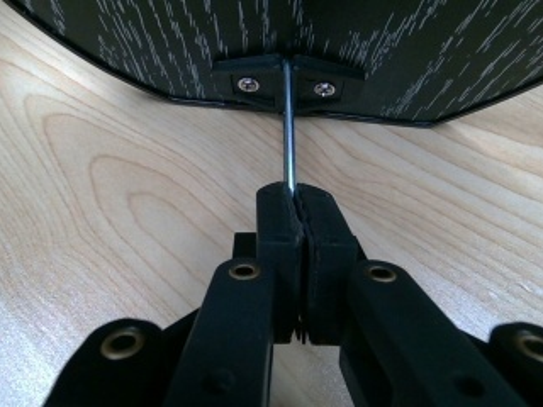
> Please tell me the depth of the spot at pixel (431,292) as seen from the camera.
Around 107 millimeters
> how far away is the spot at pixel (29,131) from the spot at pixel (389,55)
Around 125 millimeters
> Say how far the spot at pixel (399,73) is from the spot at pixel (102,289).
Around 100 millimeters
